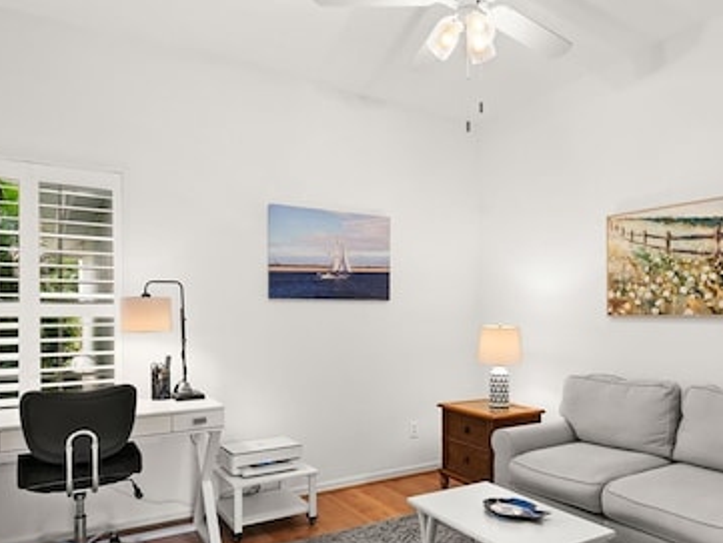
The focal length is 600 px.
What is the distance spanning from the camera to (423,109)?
15.2 ft

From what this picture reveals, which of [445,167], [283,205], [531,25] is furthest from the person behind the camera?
[445,167]

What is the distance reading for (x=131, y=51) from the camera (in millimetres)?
3612

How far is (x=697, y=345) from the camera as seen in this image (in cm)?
327

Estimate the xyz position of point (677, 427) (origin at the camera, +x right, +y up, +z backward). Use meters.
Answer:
(1.67, -0.82, -3.06)

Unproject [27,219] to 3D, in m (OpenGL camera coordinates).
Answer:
(-1.73, 0.26, -3.24)

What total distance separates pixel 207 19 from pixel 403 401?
2.79 meters

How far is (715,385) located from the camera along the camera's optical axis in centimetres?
316

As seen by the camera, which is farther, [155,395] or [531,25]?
[155,395]

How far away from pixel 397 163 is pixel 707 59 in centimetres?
207

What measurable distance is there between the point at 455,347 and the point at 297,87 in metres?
2.24

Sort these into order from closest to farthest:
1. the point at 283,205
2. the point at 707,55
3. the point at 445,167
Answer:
1. the point at 707,55
2. the point at 283,205
3. the point at 445,167

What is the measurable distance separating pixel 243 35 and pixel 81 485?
2.49 m

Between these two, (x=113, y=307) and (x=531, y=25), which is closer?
(x=531, y=25)

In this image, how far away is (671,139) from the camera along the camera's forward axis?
346 centimetres

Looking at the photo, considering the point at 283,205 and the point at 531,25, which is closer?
the point at 531,25

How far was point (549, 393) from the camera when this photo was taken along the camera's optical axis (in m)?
4.16

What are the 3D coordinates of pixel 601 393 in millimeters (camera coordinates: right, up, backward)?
(1399, -713, -3415)

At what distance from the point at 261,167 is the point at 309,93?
25.0 inches

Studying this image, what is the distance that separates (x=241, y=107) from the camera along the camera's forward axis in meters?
3.93

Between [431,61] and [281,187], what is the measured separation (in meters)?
1.23

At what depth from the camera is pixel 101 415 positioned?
106 inches

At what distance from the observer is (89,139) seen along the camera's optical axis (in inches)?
136
